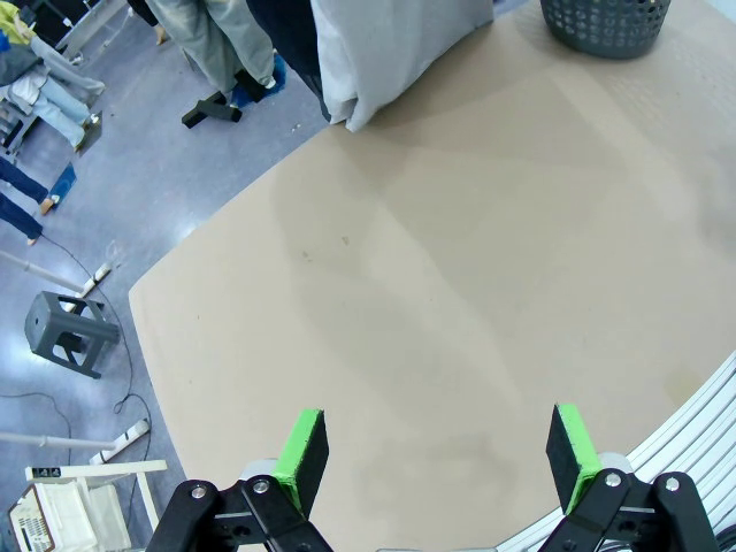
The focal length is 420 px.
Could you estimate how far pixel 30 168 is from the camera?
9.852 ft

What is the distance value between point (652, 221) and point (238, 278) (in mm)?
551

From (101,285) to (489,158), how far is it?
2244 mm

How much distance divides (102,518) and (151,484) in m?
0.296

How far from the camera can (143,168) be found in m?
2.167

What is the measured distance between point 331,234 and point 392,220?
0.084m

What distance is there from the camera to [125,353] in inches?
71.07

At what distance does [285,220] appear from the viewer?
575 millimetres

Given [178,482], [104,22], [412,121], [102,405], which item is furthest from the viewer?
[104,22]

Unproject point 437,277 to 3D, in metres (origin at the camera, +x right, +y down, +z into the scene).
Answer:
(0.083, -0.004, 0.479)

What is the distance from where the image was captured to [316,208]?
1.846 feet

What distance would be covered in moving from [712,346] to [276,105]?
79.23 inches

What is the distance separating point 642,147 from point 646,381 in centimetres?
29.3

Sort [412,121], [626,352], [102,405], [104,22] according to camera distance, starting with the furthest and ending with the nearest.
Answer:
[104,22] > [102,405] > [412,121] > [626,352]

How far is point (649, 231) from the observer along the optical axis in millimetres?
406

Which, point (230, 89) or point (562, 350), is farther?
point (230, 89)

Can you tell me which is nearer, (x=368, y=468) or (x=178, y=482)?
(x=368, y=468)

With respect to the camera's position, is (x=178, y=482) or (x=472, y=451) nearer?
(x=472, y=451)

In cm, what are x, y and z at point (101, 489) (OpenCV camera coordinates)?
(-116.0, 91.0, 139.2)

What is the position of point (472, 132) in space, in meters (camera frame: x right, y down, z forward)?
(0.141, -0.199, 0.519)

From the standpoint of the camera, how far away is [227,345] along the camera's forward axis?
0.549 m

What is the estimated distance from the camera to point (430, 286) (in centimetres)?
47.8

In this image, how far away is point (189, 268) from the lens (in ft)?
2.008
